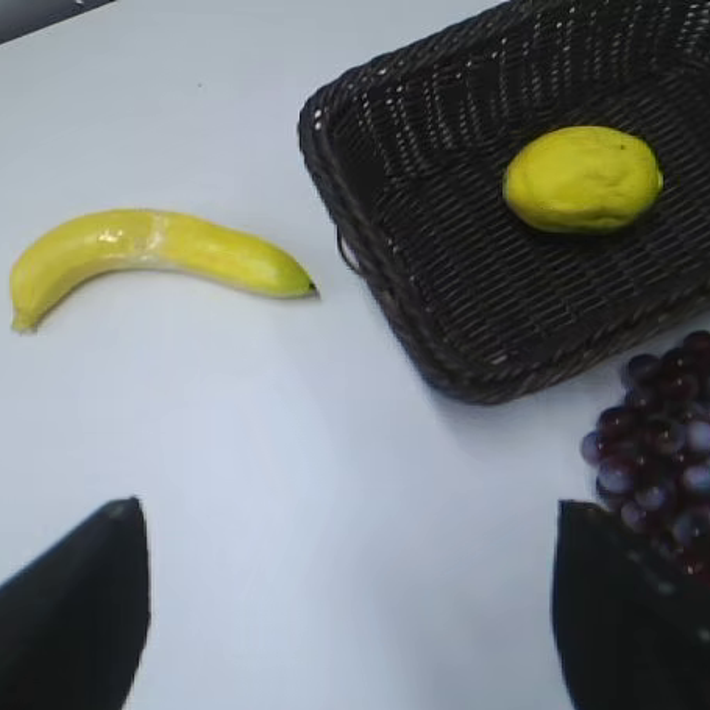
**Question:** How long is the lemon at pixel (584, 180) in reality?
**Answer:** 8.8 centimetres

**Question:** Find the true width of the lemon at pixel (584, 180).
**Answer:** 6.0 centimetres

**Question:** How far is the lemon at pixel (584, 180) from me, looking through this camera?
**Answer:** 43.2 centimetres

